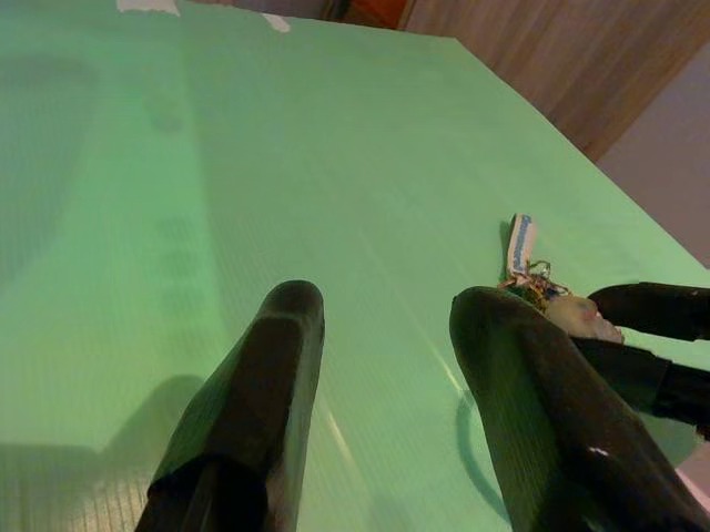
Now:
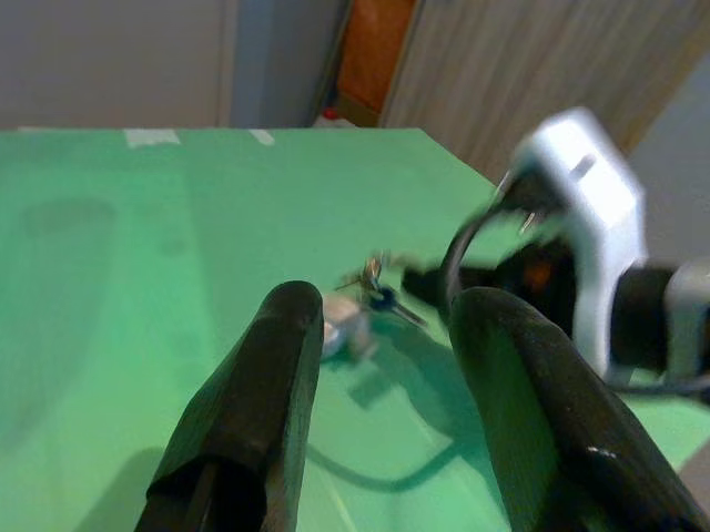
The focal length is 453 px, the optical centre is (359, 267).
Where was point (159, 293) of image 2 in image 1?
[153, 174]
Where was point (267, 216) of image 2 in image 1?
[280, 106]
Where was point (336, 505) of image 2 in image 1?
[358, 422]
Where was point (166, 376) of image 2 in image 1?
[162, 266]
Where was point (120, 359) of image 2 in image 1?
[106, 243]
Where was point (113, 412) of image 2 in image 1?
[98, 301]
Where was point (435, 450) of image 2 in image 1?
hidden
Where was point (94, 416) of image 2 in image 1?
[75, 303]
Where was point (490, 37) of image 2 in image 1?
out of view
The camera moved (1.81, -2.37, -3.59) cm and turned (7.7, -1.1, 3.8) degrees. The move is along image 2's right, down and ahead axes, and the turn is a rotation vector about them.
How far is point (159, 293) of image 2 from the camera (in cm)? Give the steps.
In image 1: (153, 174)
Lens distortion: small
Corrected for the turn = (153, 174) rotated by (-7.7, 1.1, -3.8) degrees = (163, 250)
Shift in y = 250 - 293 = -43 px
Pixels from centre = 250 - 267 = -17 px
Depth = (focal length * move down - pixels from centre * move ahead) / shift = (453 * (-2.37) - (-17) * (-3.59)) / (-43) = (-1073.61 - 61.03) / (-43) = -1134.64 / (-43) = 26.4 cm
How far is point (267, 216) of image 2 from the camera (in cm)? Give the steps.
In image 1: (280, 106)
Lens distortion: small
Corrected for the turn = (280, 106) rotated by (-7.7, 1.1, -3.8) degrees = (284, 177)
Shift in y = 177 - 216 = -39 px
Pixels from centre = 177 - 267 = -90 px
Depth = (focal length * move down - pixels from centre * move ahead) / shift = (453 * (-2.37) - (-90) * (-3.59)) / (-39) = (-1073.61 - 323.1) / (-39) = -1396.71 / (-39) = 35.8 cm
